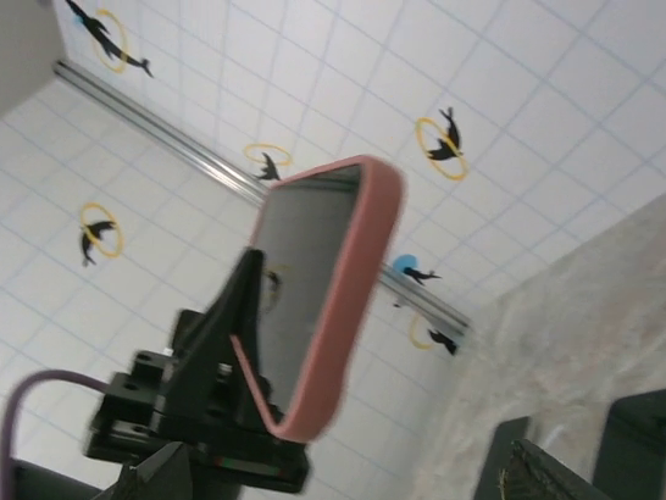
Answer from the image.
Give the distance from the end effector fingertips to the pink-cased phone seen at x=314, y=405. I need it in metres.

I estimate 0.020 m.

